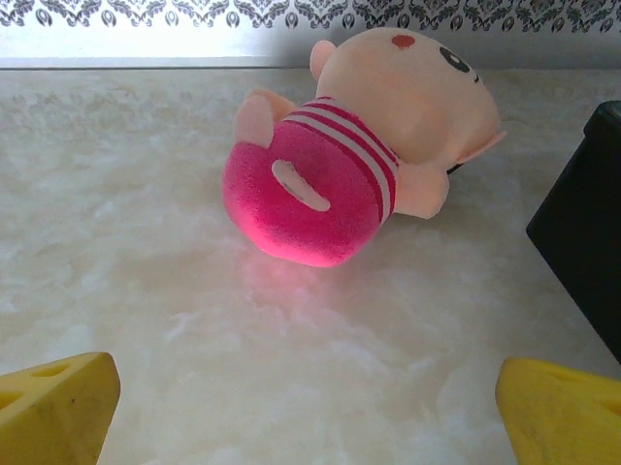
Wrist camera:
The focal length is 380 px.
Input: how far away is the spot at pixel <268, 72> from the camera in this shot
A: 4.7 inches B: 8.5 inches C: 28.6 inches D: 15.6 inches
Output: D
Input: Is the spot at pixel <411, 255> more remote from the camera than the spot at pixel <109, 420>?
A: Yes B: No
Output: A
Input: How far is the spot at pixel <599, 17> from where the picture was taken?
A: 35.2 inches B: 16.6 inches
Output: B
